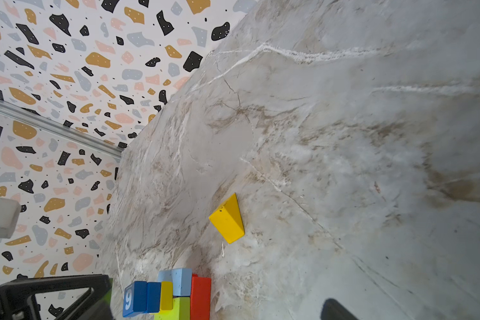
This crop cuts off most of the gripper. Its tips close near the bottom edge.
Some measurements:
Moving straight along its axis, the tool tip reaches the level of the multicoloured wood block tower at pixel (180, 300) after 10.4 cm.
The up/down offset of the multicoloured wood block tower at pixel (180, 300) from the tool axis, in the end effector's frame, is 13.0 cm down.
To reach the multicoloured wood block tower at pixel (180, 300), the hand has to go left.
